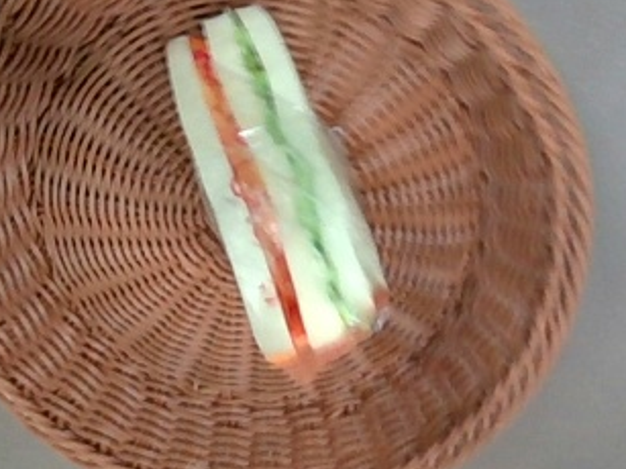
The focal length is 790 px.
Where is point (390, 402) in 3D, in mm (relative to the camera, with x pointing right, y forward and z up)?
(39, 398, -84)

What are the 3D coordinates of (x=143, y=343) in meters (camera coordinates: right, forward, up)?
(-0.088, 0.410, -0.056)

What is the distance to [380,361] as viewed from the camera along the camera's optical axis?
40.4 centimetres

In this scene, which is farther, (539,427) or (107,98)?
(539,427)

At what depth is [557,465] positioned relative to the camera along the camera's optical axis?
1.448 ft

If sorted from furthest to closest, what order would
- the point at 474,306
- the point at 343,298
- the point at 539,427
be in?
the point at 539,427 → the point at 474,306 → the point at 343,298

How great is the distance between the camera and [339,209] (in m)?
0.286

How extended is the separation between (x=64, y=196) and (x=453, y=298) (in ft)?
0.643

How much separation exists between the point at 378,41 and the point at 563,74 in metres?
0.088

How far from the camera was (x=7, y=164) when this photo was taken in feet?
1.203

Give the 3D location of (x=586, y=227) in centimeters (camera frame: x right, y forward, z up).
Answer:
(11.3, 32.9, 0.3)

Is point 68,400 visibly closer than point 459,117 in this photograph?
No

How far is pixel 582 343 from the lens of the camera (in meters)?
0.412

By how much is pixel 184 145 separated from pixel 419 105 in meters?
0.108

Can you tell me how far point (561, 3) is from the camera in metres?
0.350

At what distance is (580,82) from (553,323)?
11.1cm

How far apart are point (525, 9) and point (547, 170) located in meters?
0.079

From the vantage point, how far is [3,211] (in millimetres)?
373

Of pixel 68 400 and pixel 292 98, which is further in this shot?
pixel 68 400

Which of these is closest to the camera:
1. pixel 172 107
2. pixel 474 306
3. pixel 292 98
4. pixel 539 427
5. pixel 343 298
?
pixel 343 298

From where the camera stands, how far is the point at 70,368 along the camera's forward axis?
15.68 inches

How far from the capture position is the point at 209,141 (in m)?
0.305

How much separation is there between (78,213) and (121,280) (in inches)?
1.56
